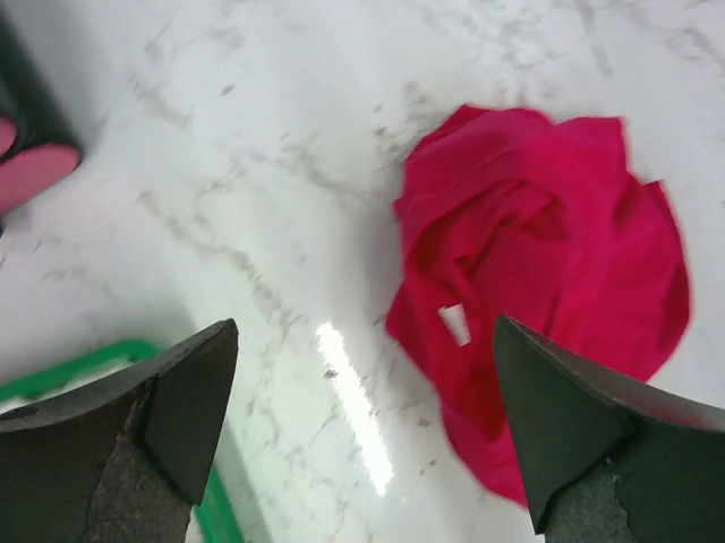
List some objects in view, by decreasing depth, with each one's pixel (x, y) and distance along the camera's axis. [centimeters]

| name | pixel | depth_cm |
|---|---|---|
| green plastic frame | [215, 516] | 32.7 |
| black and pink object | [39, 147] | 31.5 |
| red cloth | [543, 224] | 26.9 |

